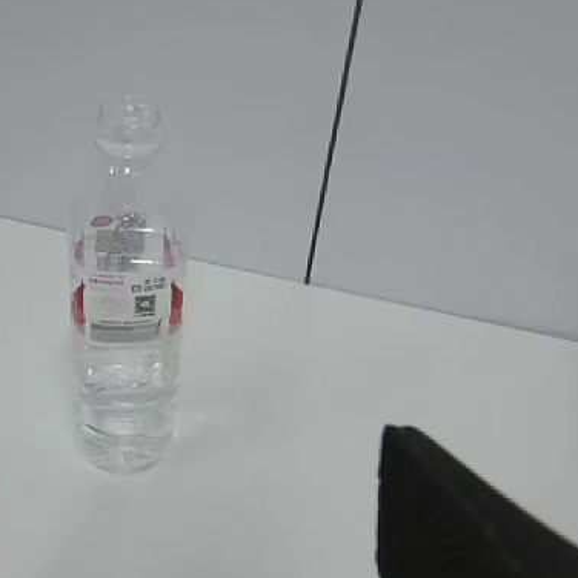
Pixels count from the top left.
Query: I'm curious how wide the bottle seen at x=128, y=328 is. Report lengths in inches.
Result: 2.2 inches
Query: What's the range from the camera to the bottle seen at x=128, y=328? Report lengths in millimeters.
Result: 387 millimeters
